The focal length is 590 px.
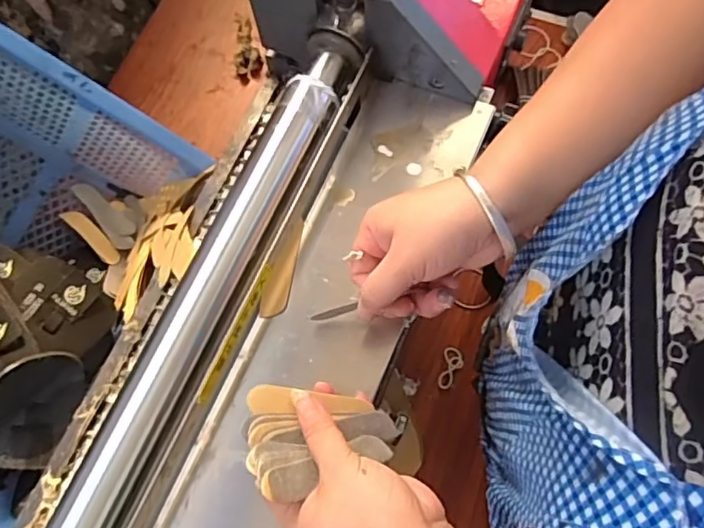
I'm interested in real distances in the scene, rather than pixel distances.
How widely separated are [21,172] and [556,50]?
62.8 centimetres

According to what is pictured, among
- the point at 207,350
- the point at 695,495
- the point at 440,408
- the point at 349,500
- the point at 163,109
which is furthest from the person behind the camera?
the point at 163,109

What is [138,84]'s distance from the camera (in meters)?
0.723

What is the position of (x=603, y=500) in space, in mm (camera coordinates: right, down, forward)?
(99, 93, 232)

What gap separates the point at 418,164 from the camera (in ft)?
1.489

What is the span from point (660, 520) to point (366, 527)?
140mm

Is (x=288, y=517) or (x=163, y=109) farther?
(x=163, y=109)

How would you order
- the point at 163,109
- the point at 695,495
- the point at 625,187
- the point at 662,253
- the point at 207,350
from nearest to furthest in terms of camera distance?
the point at 695,495
the point at 662,253
the point at 625,187
the point at 207,350
the point at 163,109

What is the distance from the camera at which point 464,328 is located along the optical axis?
613mm

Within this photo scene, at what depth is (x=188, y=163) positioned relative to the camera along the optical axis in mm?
576

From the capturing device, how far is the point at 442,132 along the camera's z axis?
1.515 feet

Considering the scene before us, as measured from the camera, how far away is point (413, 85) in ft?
1.568

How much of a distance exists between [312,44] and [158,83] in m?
0.344

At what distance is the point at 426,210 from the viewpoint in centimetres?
33.9

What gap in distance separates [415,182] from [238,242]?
14.2cm

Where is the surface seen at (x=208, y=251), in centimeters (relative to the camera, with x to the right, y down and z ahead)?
(-10.6, -0.9, 43.3)

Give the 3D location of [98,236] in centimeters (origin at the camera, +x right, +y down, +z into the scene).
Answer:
(-26.5, -2.8, 61.0)

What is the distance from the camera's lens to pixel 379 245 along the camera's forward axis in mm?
361

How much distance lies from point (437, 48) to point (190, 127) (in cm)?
37.8

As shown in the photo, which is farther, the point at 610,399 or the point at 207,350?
the point at 207,350

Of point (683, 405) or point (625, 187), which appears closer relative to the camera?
point (683, 405)

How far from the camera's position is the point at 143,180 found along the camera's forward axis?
63.6cm

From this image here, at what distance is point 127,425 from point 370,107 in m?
0.298
